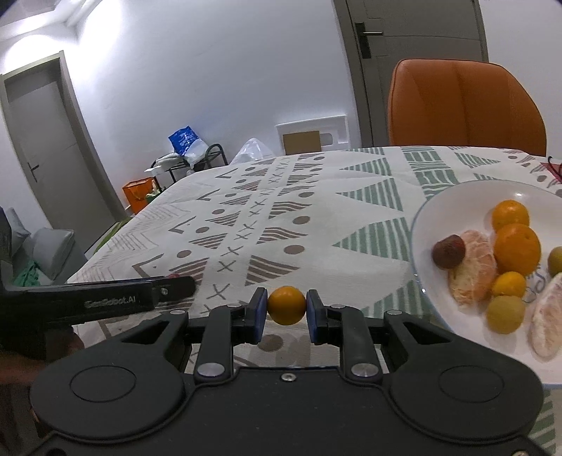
Operator: Find the difference in distance from the camera, the surface at 392,181 versus the dark red fruit at 448,252. Use millimeters.
Robot: 143 mm.
Operator: From the camera's point of view, which is nearer: the white plate at 453,207 or the small orange fruit at 286,304?
Robot: The small orange fruit.
Operator: How far away from the viewer does the surface at 211,161 sit in millimeters?
Robot: 1818 mm.
Operator: What's the straight distance from the white plate at 453,207 over to the surface at 392,181 in millimeters?
Robot: 114 mm.
Operator: What depth does the camera see the surface at 118,299 at in millimeters?
Robot: 120 mm.
